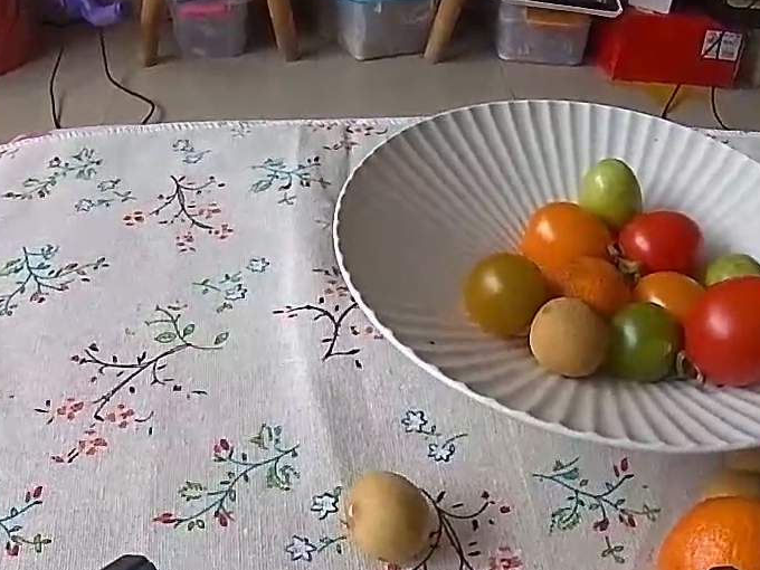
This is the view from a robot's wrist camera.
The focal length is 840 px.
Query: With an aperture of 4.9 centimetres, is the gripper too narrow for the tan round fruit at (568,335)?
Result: no
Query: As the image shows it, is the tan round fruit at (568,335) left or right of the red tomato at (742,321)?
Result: left
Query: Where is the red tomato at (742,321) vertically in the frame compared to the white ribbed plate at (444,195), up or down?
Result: down
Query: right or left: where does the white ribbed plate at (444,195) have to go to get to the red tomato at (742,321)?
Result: right
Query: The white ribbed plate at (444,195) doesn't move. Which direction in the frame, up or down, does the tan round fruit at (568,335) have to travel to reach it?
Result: up
